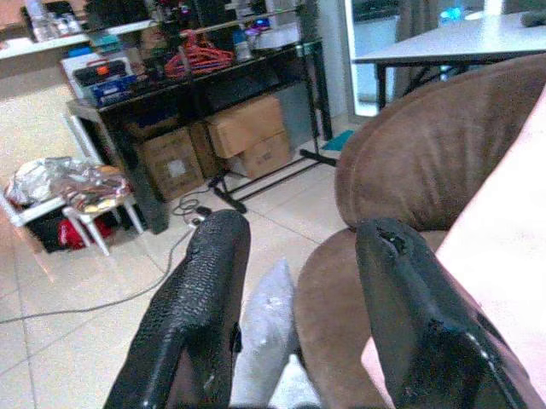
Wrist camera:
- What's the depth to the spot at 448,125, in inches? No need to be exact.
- about 29 inches
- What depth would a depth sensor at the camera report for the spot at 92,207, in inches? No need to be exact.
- about 63 inches
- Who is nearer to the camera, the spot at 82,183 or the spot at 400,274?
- the spot at 400,274
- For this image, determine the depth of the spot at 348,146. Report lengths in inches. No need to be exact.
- about 33 inches
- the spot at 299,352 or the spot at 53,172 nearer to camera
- the spot at 299,352
